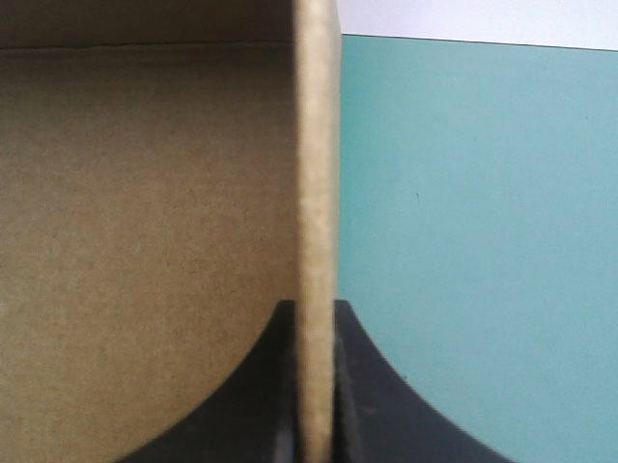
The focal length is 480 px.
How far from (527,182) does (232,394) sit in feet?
1.451

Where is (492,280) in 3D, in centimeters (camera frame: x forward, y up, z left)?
(41.4, -6.2, -16.0)

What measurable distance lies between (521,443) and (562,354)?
3.03 inches

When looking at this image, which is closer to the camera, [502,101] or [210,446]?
[210,446]

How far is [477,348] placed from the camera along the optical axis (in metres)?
0.388

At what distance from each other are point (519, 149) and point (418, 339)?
0.219 metres

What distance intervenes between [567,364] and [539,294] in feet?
0.189

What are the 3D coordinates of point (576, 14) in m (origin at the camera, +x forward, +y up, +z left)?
(0.552, 0.223, -0.308)

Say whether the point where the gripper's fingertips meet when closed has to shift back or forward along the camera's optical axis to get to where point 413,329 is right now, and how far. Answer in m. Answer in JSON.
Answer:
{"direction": "forward", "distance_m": 0.281}

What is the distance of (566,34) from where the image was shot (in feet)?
1.773

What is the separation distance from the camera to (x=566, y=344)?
379 millimetres

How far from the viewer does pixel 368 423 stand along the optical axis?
0.069 m

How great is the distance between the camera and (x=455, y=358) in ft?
1.268

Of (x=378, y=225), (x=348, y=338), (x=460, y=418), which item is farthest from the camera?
(x=378, y=225)

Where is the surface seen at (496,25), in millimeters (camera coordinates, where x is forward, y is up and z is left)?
(564, 215, -221)

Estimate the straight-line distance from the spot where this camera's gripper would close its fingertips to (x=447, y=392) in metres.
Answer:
0.295

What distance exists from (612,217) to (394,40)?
0.307 metres

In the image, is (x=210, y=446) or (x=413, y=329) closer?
(x=210, y=446)

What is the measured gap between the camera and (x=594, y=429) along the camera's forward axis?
347mm

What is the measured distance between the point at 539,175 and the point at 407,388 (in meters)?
0.433

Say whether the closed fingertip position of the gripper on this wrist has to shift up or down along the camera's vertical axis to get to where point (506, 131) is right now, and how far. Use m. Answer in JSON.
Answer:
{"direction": "up", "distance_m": 0.111}

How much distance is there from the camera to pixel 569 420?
351mm

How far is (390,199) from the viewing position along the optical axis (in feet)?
1.547

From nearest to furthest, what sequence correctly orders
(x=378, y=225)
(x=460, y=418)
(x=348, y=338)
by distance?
(x=348, y=338)
(x=460, y=418)
(x=378, y=225)

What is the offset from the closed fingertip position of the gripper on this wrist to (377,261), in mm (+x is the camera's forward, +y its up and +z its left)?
(317, -17, -62)

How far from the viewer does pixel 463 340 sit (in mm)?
393
